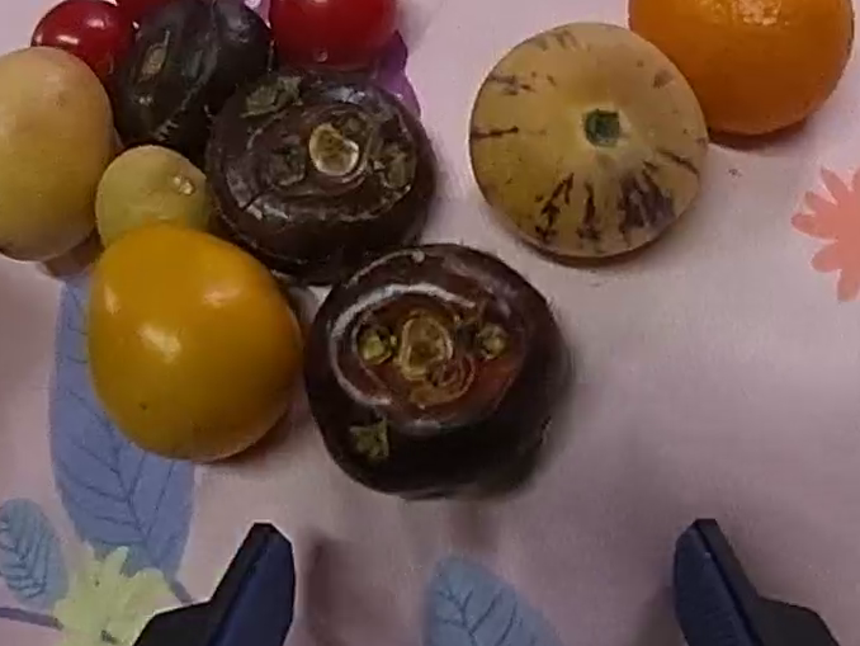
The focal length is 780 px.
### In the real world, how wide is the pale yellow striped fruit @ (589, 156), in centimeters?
4.1 cm, roughly.

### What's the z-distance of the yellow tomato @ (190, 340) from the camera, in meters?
0.118 m, roughly.

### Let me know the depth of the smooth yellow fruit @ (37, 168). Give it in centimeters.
The camera is 13.2 cm from the smooth yellow fruit @ (37, 168).

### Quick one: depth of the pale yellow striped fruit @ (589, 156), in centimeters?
Looks like 12.4 cm.

